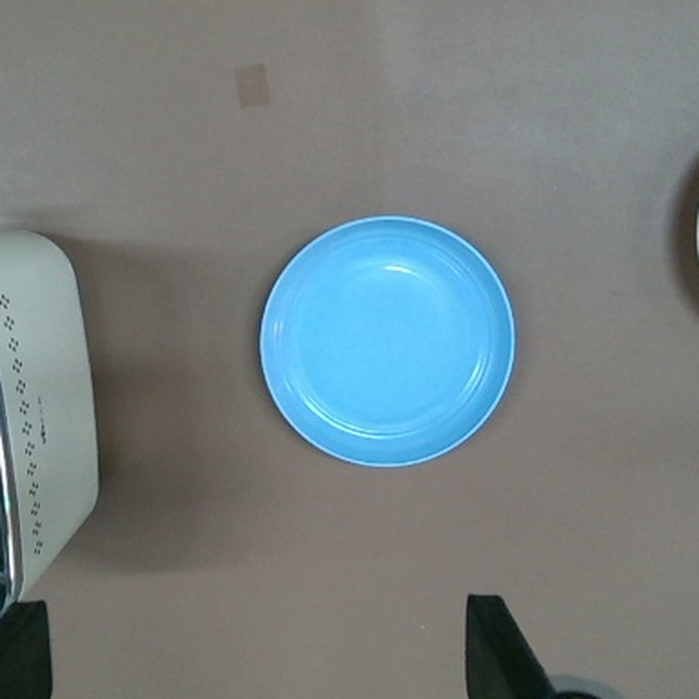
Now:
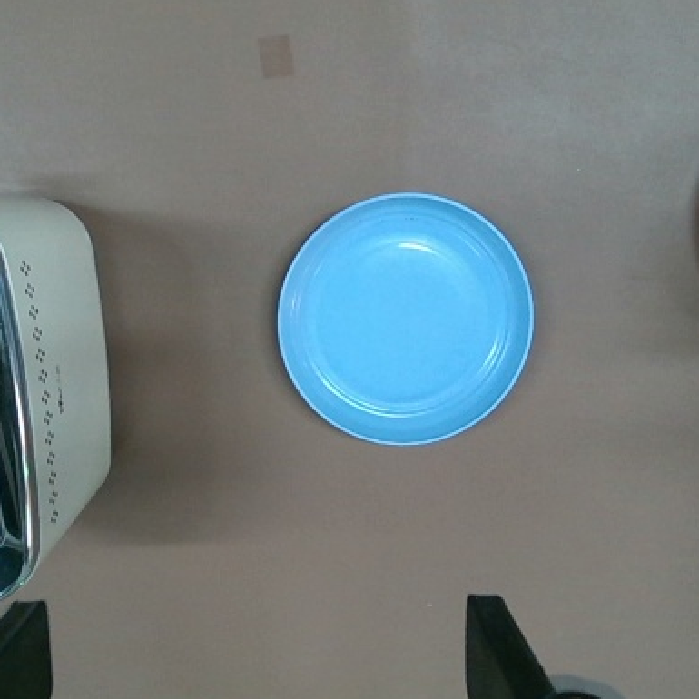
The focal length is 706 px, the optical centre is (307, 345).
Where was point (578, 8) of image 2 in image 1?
[548, 30]
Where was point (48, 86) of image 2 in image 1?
[29, 121]
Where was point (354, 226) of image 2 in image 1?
[334, 249]
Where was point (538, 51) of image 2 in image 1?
[510, 74]
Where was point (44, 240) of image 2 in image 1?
[24, 273]
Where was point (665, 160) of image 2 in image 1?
[640, 177]
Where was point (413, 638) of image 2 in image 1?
[407, 661]
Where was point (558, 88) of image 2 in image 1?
[531, 109]
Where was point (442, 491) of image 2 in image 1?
[431, 511]
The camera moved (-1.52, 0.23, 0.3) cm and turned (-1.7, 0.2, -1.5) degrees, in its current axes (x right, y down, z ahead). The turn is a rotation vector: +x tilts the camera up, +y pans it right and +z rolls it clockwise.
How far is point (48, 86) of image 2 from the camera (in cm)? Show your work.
In image 1: (29, 121)
Lens distortion: small
Corrected for the turn = (29, 121) rotated by (1.7, -0.2, 1.5) degrees = (30, 90)
Parallax in x = 30 - 48 = -18 px
Pixels from centre = 30 - 307 = -277 px
Depth = (focal length × move right - pixels from centre × move ahead) / parallax = (706 × (-1.52) - (-277) × 0.3) / (-18) = (-1073.12 - (-83.1)) / (-18) = -990.02 / (-18) = 55.0 cm
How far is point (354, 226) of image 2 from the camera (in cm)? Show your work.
In image 1: (334, 249)
Lens distortion: small
Corrected for the turn = (334, 249) rotated by (1.7, -0.2, 1.5) degrees = (334, 228)
Parallax in x = 334 - 354 = -20 px
Pixels from centre = 334 - 307 = 27 px
Depth = (focal length × move right - pixels from centre × move ahead) / parallax = (706 × (-1.52) - 27 × 0.3) / (-20) = (-1073.12 - 8.1) / (-20) = -1081.22 / (-20) = 54.1 cm
